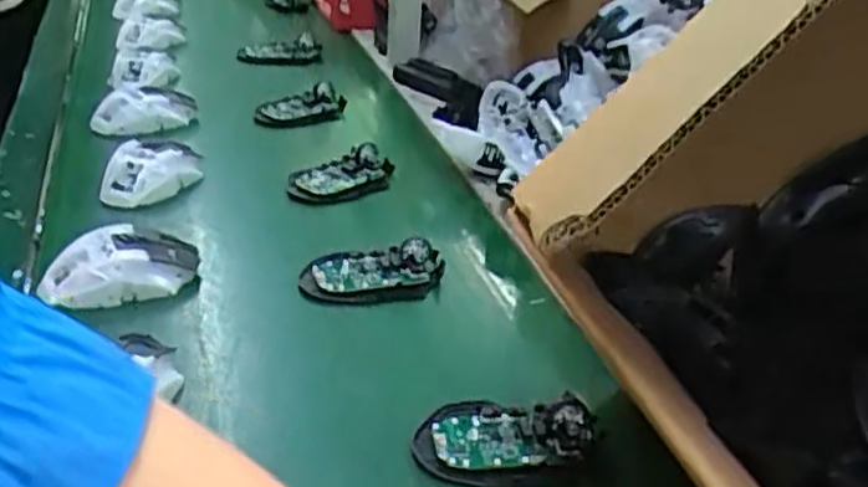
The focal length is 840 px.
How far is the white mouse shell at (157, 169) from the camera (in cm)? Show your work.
Endpoints: (102, 177), (203, 176)
Real size ~ 9.4 cm
Size in pixels = sqrt((203 - 102)**2 + (177 - 176)**2) = 101 px
Distance = focal length * real size / size in pixels = 840 * 9.4 / 101 = 78.2 cm
